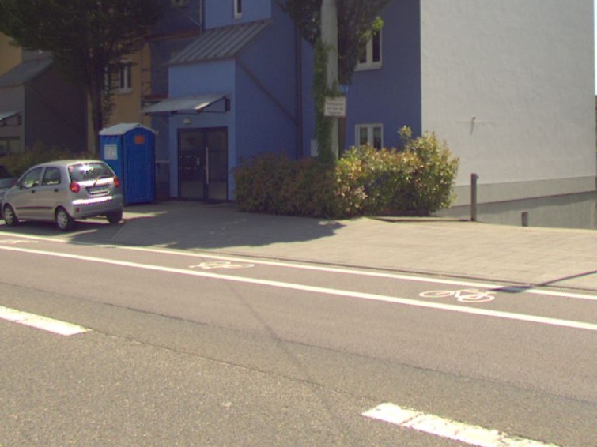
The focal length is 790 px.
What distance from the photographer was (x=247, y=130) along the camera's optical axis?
2148 cm

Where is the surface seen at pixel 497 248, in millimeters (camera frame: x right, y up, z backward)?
(3241, -386, -12941)

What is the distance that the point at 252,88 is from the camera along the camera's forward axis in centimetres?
2154

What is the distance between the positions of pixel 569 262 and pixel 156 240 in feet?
26.3

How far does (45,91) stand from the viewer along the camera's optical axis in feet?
95.7

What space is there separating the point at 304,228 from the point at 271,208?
7.88 ft

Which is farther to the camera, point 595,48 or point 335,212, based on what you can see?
point 595,48

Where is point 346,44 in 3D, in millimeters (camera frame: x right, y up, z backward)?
(1169, 4162, -18561)

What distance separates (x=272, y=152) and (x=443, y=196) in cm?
511

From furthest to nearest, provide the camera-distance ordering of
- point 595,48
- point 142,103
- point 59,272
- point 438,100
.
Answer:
point 595,48 > point 142,103 > point 438,100 > point 59,272

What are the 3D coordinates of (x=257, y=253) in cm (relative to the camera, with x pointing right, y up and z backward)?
(-69, -48, -1350)

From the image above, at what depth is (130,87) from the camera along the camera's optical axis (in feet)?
94.9

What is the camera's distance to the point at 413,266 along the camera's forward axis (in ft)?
37.6

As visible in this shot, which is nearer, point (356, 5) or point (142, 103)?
point (356, 5)

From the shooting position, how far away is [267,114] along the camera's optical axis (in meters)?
22.0

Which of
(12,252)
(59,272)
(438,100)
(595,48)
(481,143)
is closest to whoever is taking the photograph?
(59,272)

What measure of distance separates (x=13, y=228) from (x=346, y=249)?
30.5 ft

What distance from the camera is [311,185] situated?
691 inches

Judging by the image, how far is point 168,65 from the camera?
22.7m

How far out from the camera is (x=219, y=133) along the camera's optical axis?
21624 mm

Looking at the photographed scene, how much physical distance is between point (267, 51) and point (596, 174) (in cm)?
1390

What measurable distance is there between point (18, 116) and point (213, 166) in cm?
926

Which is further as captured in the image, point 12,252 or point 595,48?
point 595,48
